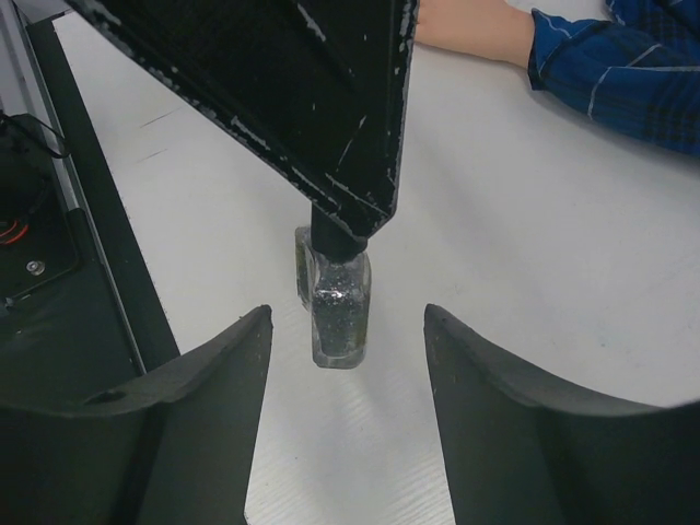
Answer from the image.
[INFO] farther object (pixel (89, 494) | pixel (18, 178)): pixel (18, 178)
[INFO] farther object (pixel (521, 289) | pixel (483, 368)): pixel (521, 289)
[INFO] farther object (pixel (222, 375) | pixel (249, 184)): pixel (249, 184)
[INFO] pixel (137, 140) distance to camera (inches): 17
